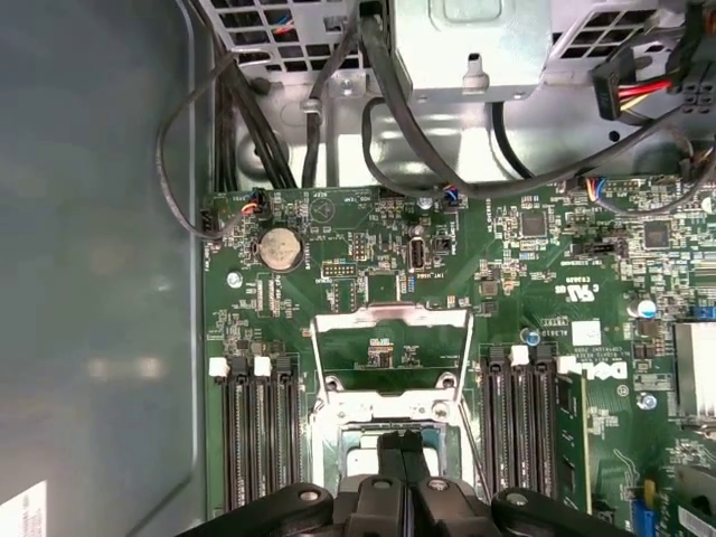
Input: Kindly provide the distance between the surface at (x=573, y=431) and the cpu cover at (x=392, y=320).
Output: about 9.0cm
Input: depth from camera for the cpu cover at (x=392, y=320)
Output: about 20.5cm
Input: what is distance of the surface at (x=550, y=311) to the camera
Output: about 21.1cm
